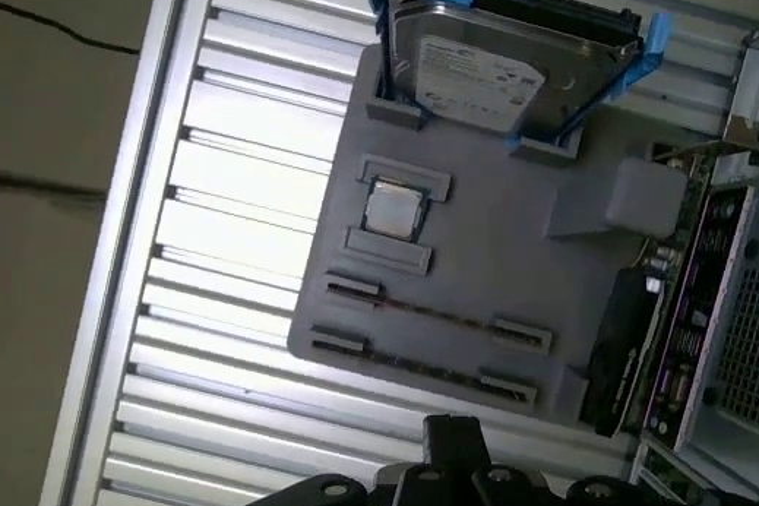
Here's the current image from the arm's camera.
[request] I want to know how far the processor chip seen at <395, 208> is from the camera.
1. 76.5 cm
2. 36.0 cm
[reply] 2
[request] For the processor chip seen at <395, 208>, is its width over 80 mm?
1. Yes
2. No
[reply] 2
